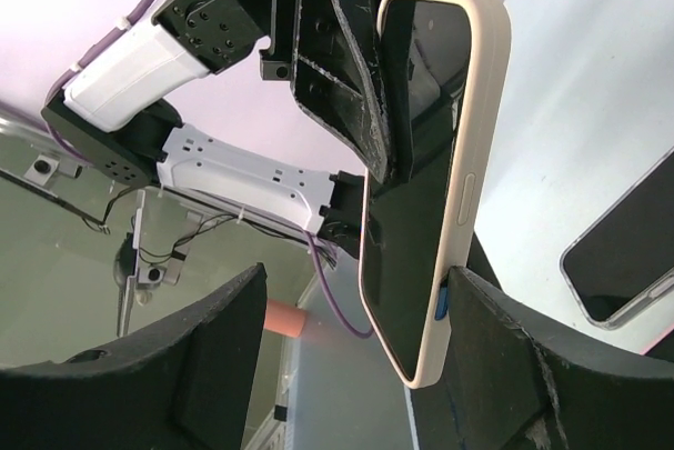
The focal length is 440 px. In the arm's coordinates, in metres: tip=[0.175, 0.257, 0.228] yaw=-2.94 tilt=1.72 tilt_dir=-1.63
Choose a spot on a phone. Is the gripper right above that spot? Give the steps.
Phone: pixel (445, 40)
Going straight down, the gripper lands at: (418, 300)
Offset right in the picture ≈ 0.075 m
Offset up in the picture ≈ 0.018 m
Picture right, in the arm's axes = (cos(yaw), sin(yaw)) = (cos(-2.94), sin(-2.94)) = (-0.980, -0.200)
Picture up, in the arm's axes = (-sin(yaw), cos(yaw)) = (0.200, -0.980)
Move = offset right * picture right + offset up * picture up = 0.075 * (-0.980, -0.200) + 0.018 * (0.200, -0.980) = (-0.070, -0.033) m
Goal = tip + move = (0.175, 0.257) + (-0.070, -0.033) = (0.105, 0.224) m
Distance to move = sqrt((-0.070)^2 + (-0.033)^2) = 0.077 m
Lined up (within 0.02 m)? 0.077 >= 0.02, so no
